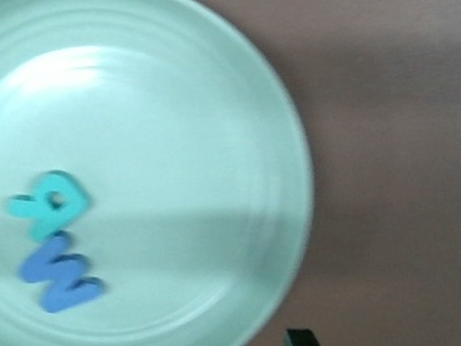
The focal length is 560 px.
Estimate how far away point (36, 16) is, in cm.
25.3
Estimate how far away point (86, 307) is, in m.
0.285
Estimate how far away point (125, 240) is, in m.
0.278
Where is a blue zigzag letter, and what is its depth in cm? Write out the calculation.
Position in the image: (56, 267)
Edges: (38, 247), (78, 303)
Apparent size = √((78 − 38)² + (303 − 247)²) = 69 px
True size ≈ 3.5 cm
Distance = focal length × true size / apparent size = 560 × 3.5 / 69 = 28.4 cm
